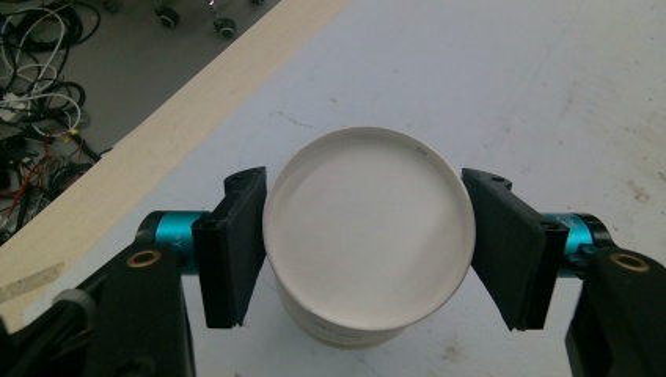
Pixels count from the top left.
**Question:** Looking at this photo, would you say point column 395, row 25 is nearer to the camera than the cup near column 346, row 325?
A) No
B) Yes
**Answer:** A) No

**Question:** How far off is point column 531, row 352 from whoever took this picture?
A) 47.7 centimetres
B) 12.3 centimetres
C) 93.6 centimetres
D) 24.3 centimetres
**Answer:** D) 24.3 centimetres

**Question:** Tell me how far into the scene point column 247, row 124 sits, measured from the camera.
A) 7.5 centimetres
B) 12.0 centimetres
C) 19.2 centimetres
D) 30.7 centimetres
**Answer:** D) 30.7 centimetres

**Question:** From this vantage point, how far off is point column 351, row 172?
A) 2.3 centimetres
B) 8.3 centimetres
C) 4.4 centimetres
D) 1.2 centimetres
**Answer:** B) 8.3 centimetres

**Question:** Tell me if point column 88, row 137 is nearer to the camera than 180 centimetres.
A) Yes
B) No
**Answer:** A) Yes

